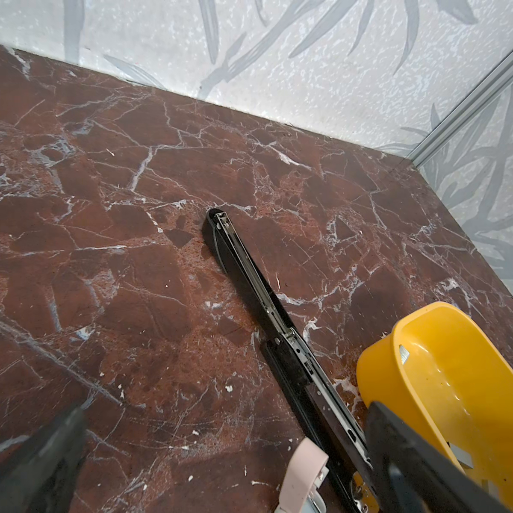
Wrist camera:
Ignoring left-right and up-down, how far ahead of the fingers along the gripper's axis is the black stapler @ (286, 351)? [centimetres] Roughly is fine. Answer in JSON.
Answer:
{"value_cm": 13}
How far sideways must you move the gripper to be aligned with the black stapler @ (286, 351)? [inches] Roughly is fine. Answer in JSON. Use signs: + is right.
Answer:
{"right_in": 2}
